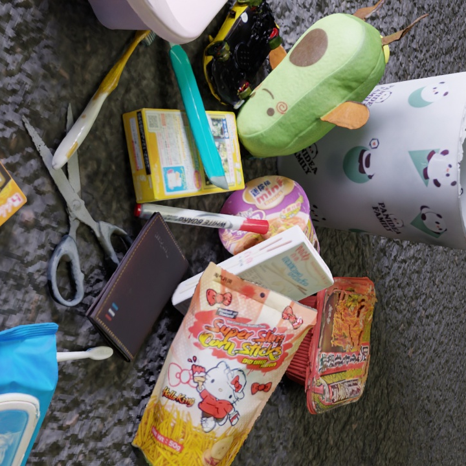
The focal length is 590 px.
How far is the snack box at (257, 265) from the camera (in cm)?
63.9
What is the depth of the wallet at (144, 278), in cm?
57.4
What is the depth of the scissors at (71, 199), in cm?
52.2
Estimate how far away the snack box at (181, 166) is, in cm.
61.0
